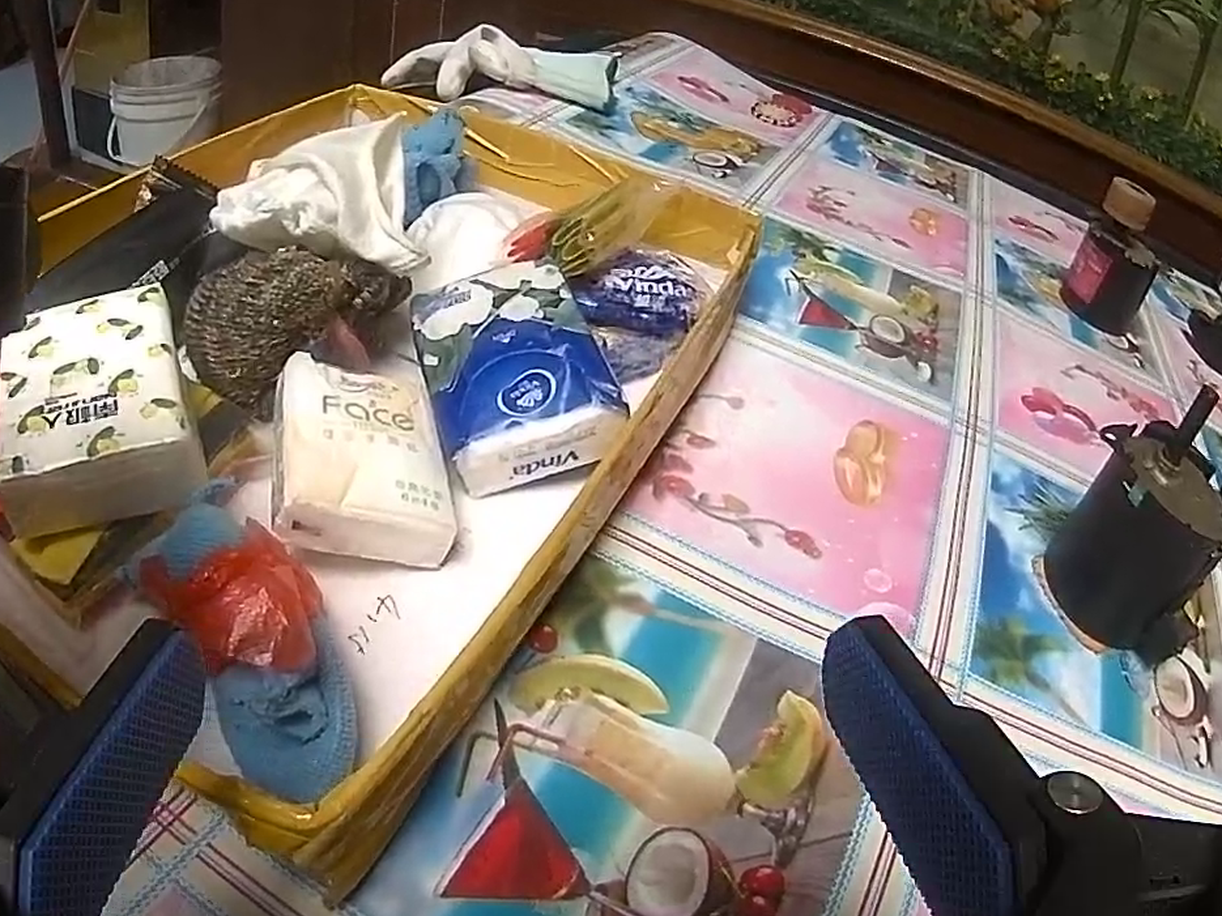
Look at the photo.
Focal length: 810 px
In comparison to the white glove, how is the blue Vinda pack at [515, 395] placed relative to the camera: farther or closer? Closer
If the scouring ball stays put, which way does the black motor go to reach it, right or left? Left
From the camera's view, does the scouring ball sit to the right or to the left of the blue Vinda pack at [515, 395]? Left
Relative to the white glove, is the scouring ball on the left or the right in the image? Left
